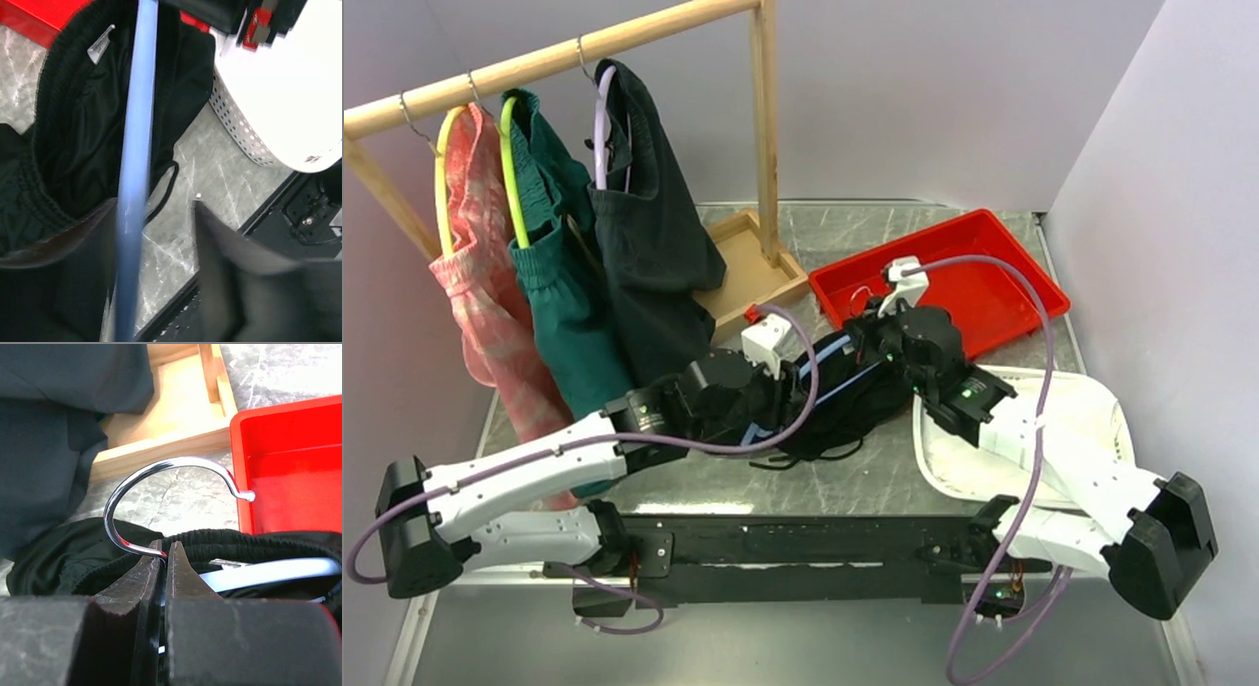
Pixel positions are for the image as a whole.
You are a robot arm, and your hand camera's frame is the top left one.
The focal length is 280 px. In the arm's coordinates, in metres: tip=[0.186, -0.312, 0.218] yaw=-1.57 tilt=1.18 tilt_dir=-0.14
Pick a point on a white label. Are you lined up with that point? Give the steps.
White label: pixel (100, 47)
Spot straight below the gripper: (109, 229)
Offset right in the picture ≈ -0.035 m
Offset up in the picture ≈ 0.172 m
Picture right, in the arm's axes = (cos(yaw), sin(yaw)) = (cos(-1.57), sin(-1.57)) = (0.001, -1.000)
Picture up, in the arm's axes = (-sin(yaw), cos(yaw)) = (1.000, 0.001)
Move = offset right × picture right + offset up × picture up = -0.035 × (0.001, -1.000) + 0.172 × (1.000, 0.001) = (0.172, 0.035) m
New position = tip + move = (0.186, -0.312) + (0.172, 0.035) = (0.358, -0.277) m
Length of the move = √(0.172² + 0.035²) = 0.176 m
Lined up (within 0.02 m)? 0.176 ≥ 0.02, so no
